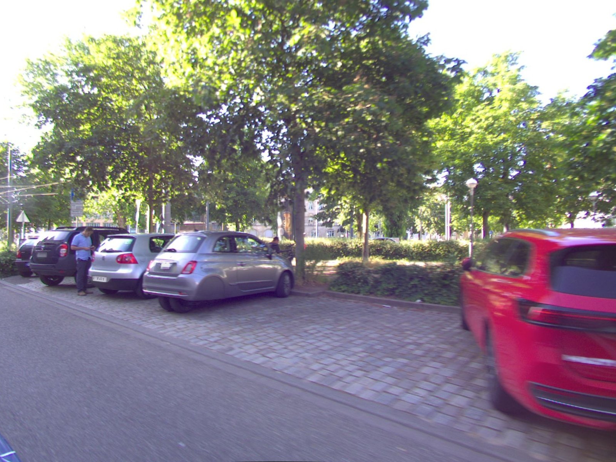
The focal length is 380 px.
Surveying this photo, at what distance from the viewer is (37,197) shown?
155ft

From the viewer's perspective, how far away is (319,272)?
33.3 feet

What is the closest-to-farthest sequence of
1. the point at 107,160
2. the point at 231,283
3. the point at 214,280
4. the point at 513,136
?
the point at 214,280
the point at 231,283
the point at 107,160
the point at 513,136

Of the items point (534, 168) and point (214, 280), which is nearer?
point (214, 280)

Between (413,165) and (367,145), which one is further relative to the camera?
(413,165)

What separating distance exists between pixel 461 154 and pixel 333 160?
18807 millimetres

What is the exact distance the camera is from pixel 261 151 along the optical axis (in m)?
12.5

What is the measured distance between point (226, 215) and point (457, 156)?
25.0m

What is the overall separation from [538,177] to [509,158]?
6.67ft

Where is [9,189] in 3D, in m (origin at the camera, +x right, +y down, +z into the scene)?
(-32.51, -4.42, 39.62)

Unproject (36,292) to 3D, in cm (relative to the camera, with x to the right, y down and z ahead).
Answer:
(-711, 157, 958)

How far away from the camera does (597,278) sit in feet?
7.93

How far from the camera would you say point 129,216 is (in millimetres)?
37203

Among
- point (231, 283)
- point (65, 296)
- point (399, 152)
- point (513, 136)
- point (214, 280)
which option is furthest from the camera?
point (513, 136)

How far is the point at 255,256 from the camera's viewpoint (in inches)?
309

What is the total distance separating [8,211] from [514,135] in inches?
1976

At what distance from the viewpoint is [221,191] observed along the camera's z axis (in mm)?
14991

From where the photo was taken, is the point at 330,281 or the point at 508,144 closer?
the point at 330,281

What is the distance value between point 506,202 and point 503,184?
1.05 m

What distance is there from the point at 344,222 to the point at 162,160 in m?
13.1

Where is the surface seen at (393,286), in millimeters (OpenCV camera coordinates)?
(1837, 1161, 8453)

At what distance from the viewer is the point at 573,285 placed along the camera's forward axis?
7.88ft

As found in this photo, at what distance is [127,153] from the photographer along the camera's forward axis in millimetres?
12356
